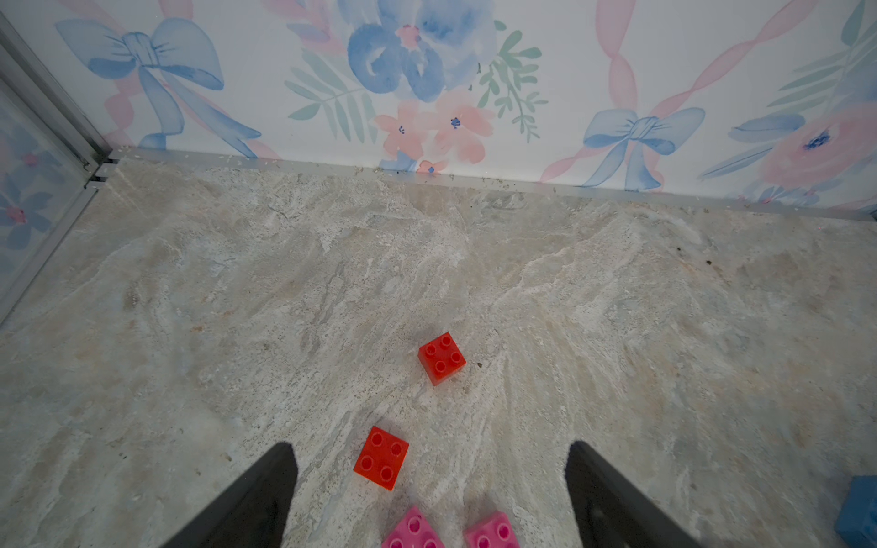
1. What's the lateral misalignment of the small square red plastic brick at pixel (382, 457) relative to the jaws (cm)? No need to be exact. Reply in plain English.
My estimate is 4 cm to the left.
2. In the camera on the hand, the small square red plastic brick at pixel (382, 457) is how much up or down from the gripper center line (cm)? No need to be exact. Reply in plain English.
The small square red plastic brick at pixel (382, 457) is 13 cm down.
